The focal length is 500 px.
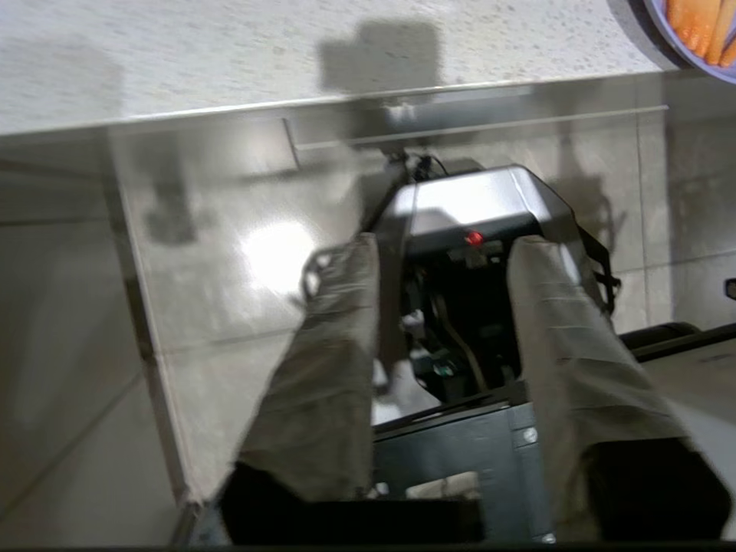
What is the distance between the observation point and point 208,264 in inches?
44.94

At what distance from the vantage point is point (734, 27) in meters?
0.321

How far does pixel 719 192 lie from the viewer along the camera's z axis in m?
1.220

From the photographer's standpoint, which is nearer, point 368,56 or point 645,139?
point 368,56

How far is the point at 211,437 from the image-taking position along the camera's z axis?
4.013ft

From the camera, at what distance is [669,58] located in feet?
1.059

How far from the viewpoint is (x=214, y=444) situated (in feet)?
4.034

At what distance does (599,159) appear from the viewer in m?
1.176

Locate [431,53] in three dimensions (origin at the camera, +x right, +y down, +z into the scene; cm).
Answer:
(3.9, -13.7, 30.7)

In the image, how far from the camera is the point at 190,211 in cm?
111.2

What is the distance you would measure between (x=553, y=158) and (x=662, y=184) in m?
0.300

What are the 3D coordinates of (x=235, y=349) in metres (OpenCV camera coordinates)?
(-0.308, 0.173, 1.190)

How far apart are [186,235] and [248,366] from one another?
13.09 inches

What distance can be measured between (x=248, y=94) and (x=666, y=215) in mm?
1229

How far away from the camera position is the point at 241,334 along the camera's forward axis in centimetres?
118.4

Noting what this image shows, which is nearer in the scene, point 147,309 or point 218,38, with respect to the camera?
point 218,38

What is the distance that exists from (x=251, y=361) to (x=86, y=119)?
3.156 ft

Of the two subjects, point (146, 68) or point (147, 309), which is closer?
point (146, 68)

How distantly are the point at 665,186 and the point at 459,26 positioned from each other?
1.130 m

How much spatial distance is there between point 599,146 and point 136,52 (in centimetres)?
113.0

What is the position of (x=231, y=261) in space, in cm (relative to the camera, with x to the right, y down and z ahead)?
(-30.5, -3.2, 114.9)
